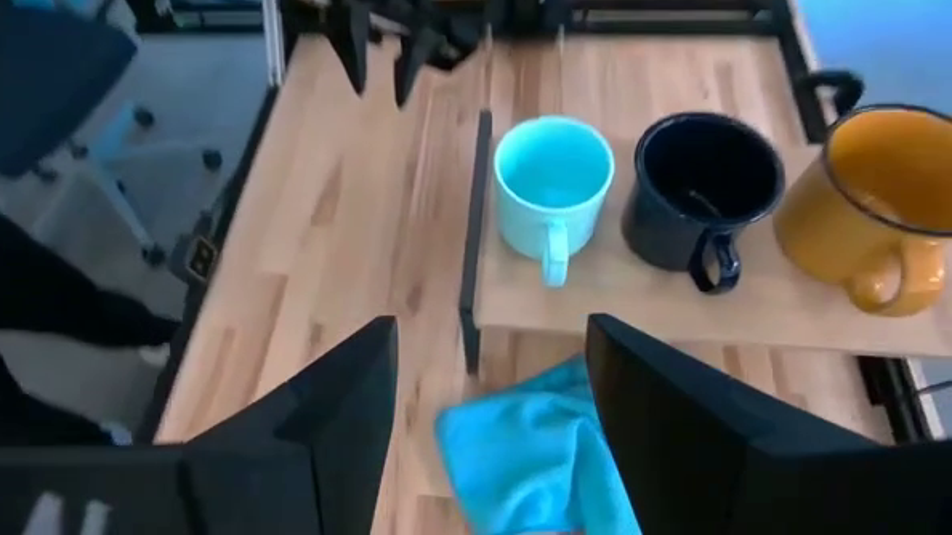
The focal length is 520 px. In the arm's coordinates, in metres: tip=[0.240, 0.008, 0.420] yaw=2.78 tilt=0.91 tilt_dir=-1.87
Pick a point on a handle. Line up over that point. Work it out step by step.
Handle: pixel (712, 239)
Going straight down, the gripper lands at: (498, 506)
Error right in the picture ≈ 0.157 m
Error up in the picture ≈ 0.153 m
Picture right, in the arm's axes = (cos(yaw), sin(yaw)) = (cos(2.78), sin(2.78)) = (-0.935, 0.354)
Picture up, in the arm's axes = (-sin(yaw), cos(yaw)) = (-0.354, -0.935)
Move = error right × picture right + error up × picture up = 0.157 × (-0.935, 0.354) + 0.153 × (-0.354, -0.935) = (-0.201, -0.087) m
New position = tip + move = (0.240, 0.008) + (-0.201, -0.087) = (0.039, -0.079) m
Distance to move = √((-0.201)² + (-0.087)²) = 0.219 m
Lined up before moving (within 0.02 m)? 0.219 ≥ 0.02, so no
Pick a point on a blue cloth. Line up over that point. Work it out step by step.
Blue cloth: pixel (523, 441)
Going straight down, the gripper lands at: (498, 506)
Error right in the picture ≈ 0.026 m
Error up in the picture ≈ 0.056 m
Picture right, in the arm's axes = (cos(yaw), sin(yaw)) = (cos(2.78), sin(2.78)) = (-0.935, 0.354)
Picture up, in the arm's axes = (-sin(yaw), cos(yaw)) = (-0.354, -0.935)
Move = error right × picture right + error up × picture up = 0.026 × (-0.935, 0.354) + 0.056 × (-0.354, -0.935) = (-0.044, -0.043) m
New position = tip + move = (0.240, 0.008) + (-0.044, -0.043) = (0.196, -0.035) m
Distance to move = √((-0.044)² + (-0.043)²) = 0.062 m
Lined up before moving (within 0.02 m)? 0.062 ≥ 0.02, so no
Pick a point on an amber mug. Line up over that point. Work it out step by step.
Amber mug: pixel (864, 212)
Going straight down, the gripper lands at: (498, 506)
Error right in the picture ≈ 0.247 m
Error up in the picture ≈ 0.155 m
Picture right, in the arm's axes = (cos(yaw), sin(yaw)) = (cos(2.78), sin(2.78)) = (-0.935, 0.354)
Picture up, in the arm's axes = (-sin(yaw), cos(yaw)) = (-0.354, -0.935)
Move = error right × picture right + error up × picture up = 0.247 × (-0.935, 0.354) + 0.155 × (-0.354, -0.935) = (-0.286, -0.057) m
New position = tip + move = (0.240, 0.008) + (-0.286, -0.057) = (-0.046, -0.049) m
Distance to move = √((-0.286)² + (-0.057)²) = 0.292 m
Lined up before moving (within 0.02 m)? 0.292 ≥ 0.02, so no
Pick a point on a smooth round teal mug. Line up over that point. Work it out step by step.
Smooth round teal mug: pixel (555, 156)
Going straight down, the gripper lands at: (498, 506)
Error right in the picture ≈ 0.057 m
Error up in the picture ≈ 0.240 m
Picture right, in the arm's axes = (cos(yaw), sin(yaw)) = (cos(2.78), sin(2.78)) = (-0.935, 0.354)
Picture up, in the arm's axes = (-sin(yaw), cos(yaw)) = (-0.354, -0.935)
Move = error right × picture right + error up × picture up = 0.057 × (-0.935, 0.354) + 0.240 × (-0.354, -0.935) = (-0.138, -0.204) m
New position = tip + move = (0.240, 0.008) + (-0.138, -0.204) = (0.102, -0.196) m
Distance to move = √((-0.138)² + (-0.204)²) = 0.246 m
Lined up before moving (within 0.02 m)? 0.246 ≥ 0.02, so no
